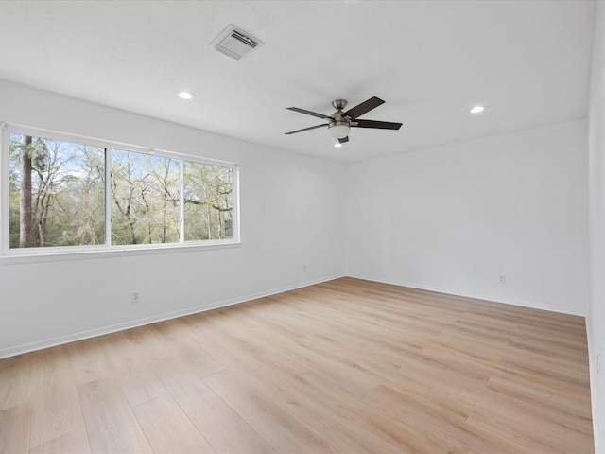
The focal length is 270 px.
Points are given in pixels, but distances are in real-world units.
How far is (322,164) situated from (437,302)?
3249mm

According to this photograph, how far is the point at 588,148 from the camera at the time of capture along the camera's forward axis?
3.22m

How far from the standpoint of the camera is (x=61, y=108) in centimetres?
271

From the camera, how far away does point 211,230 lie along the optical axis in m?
3.98

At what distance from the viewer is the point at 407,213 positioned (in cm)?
502

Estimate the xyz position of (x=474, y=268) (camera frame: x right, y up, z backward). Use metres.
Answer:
(2.71, -0.65, -4.25)

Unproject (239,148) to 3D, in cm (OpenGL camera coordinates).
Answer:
(-97, 122, -415)

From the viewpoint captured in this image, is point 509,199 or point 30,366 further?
point 509,199

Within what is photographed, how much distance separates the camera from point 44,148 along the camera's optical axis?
8.93ft

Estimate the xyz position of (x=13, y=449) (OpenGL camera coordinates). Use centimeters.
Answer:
(-156, -120, -145)

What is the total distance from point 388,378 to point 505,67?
2703 millimetres

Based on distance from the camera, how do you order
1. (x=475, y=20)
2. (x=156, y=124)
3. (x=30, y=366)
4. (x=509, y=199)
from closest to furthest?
1. (x=475, y=20)
2. (x=30, y=366)
3. (x=156, y=124)
4. (x=509, y=199)

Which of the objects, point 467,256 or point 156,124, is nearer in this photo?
point 156,124

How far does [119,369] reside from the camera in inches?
88.6

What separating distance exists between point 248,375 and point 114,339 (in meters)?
1.67

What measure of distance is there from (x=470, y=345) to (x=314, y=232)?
10.6ft

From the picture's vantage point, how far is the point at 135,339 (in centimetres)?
283

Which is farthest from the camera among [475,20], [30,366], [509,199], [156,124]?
[509,199]

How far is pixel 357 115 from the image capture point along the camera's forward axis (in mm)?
2586

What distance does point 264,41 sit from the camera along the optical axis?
188 centimetres

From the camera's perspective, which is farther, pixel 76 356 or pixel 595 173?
pixel 76 356

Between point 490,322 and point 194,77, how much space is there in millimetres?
4129

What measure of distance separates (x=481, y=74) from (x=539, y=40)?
0.45 meters
